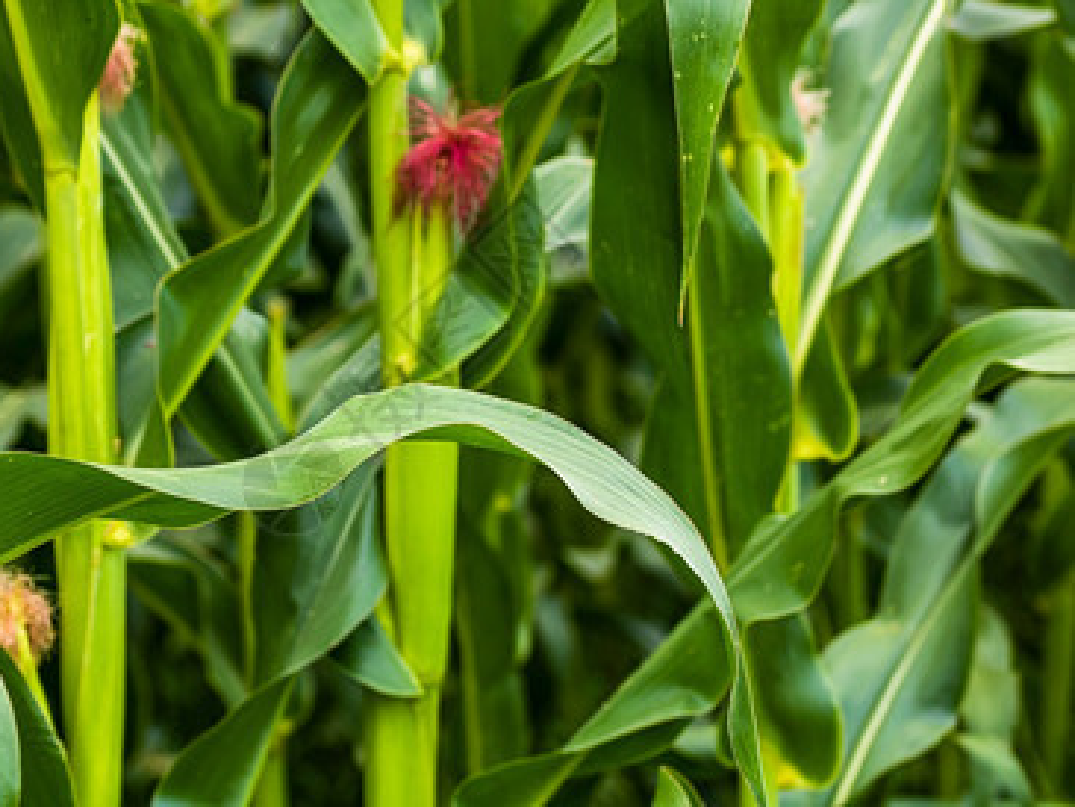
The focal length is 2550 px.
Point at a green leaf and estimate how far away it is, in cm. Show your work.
Location: (720, 381)
Edges: (717, 175), (725, 558)
Span in pixels = √((725 - 717)² + (558 - 175)²) = 383 px
Actual span ≈ 23.0 cm
Distance from the camera = focal length · actual span / span in pixels = 2550 · 23.0 / 383 = 153.1 cm
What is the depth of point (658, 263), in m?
1.45
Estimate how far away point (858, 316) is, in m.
1.92
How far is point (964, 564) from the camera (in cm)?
165.1
